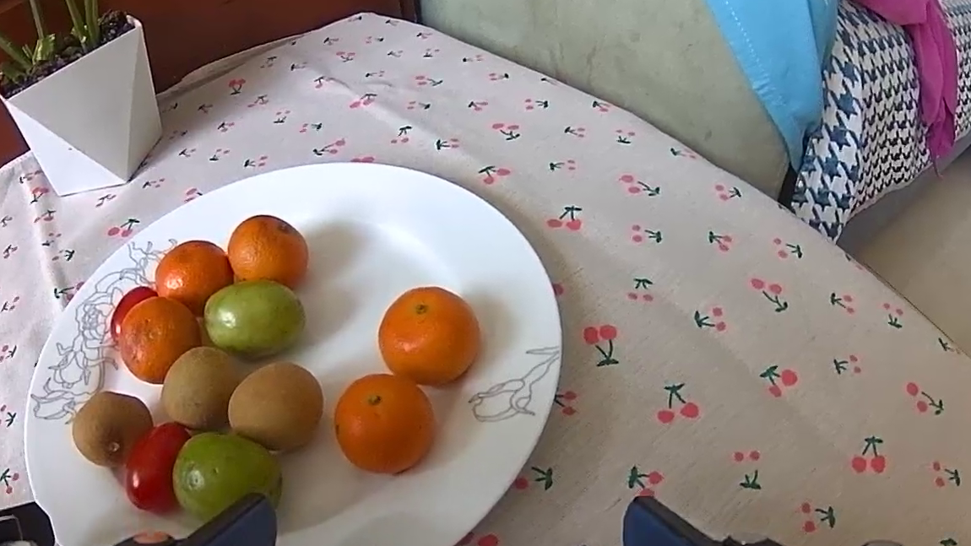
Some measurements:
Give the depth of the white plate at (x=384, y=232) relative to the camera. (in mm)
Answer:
257 mm.
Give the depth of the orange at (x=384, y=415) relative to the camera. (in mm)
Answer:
176 mm.
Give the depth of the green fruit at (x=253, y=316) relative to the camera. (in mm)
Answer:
208 mm.
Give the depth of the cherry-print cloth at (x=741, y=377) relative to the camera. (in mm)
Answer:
207 mm.
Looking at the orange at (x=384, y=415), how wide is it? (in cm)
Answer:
2.9 cm.
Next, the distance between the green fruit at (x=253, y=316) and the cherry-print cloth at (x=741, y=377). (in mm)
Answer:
172 mm.
